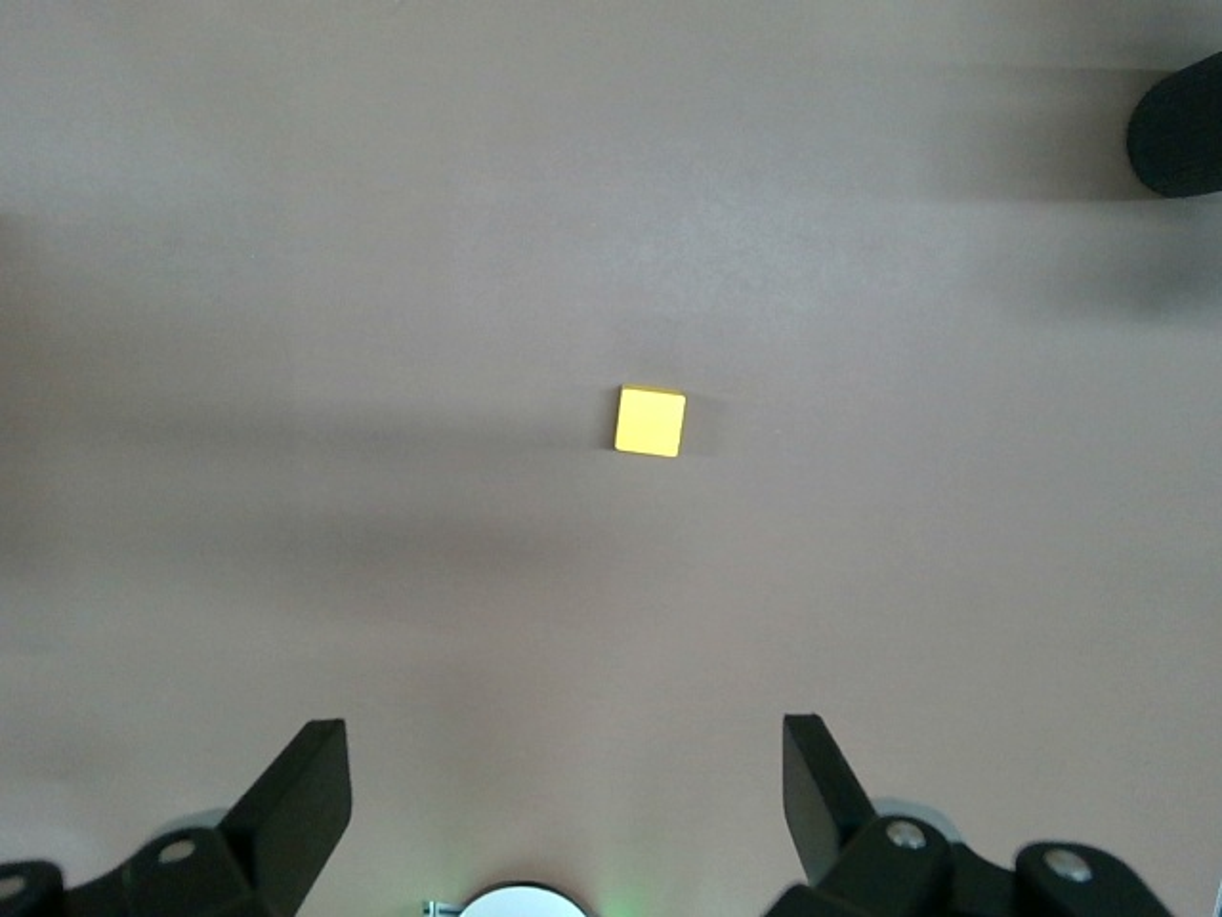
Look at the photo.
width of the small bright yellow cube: 50 mm
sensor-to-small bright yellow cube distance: 586 mm
